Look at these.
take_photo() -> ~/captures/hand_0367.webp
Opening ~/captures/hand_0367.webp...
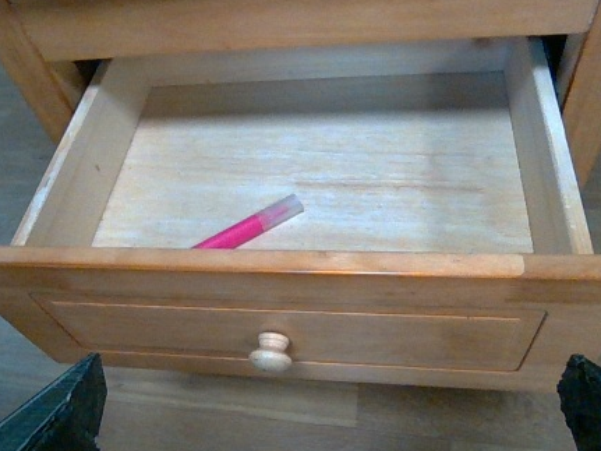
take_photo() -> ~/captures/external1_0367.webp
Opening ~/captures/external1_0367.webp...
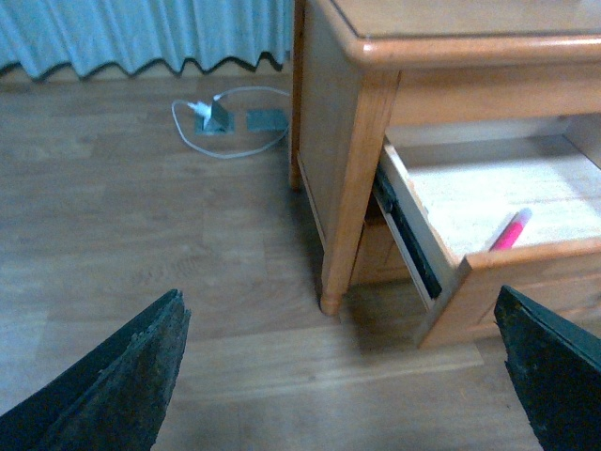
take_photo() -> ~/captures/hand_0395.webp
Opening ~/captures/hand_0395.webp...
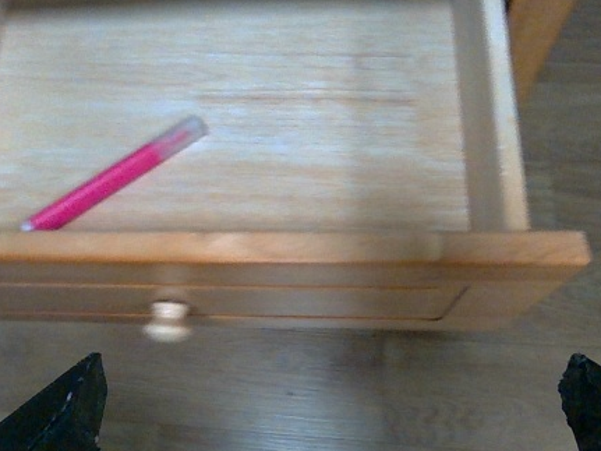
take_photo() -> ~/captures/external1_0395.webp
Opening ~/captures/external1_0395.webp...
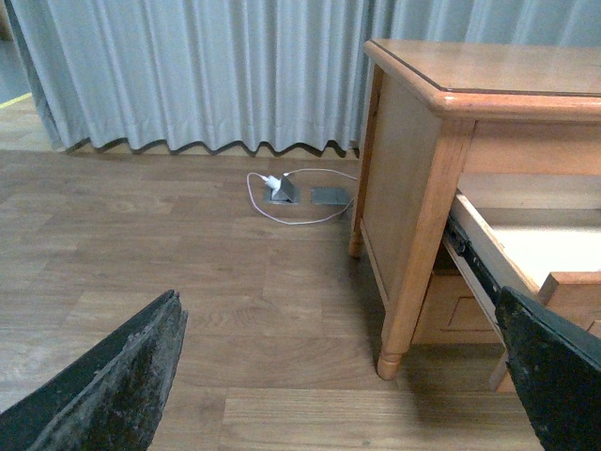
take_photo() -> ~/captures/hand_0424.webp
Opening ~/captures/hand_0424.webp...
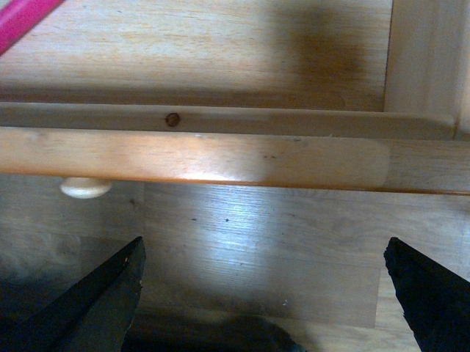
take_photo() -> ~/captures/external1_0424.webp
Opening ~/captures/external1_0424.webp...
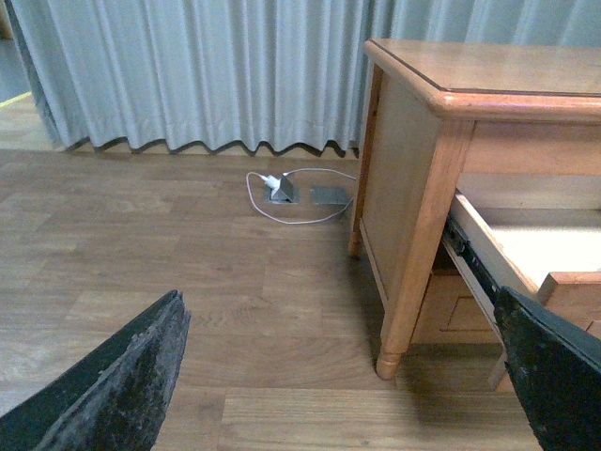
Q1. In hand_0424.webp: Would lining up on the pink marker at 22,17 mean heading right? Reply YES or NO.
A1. NO

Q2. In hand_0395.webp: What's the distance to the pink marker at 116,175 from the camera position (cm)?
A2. About 35.9 centimetres.

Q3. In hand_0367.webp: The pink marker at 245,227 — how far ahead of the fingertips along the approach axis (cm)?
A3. Estimated 30.0 centimetres.

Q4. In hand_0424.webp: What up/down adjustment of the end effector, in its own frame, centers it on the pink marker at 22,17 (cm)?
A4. Shift 6.6 centimetres up to line up.

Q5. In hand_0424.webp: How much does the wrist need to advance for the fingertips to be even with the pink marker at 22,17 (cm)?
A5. About 13.0 centimetres, forward only.

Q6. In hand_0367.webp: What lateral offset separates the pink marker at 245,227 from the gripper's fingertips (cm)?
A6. 3.2 centimetres to the left to line up with the pink marker at 245,227.

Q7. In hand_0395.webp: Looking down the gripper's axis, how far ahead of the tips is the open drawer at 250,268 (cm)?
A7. About 12.6 centimetres.

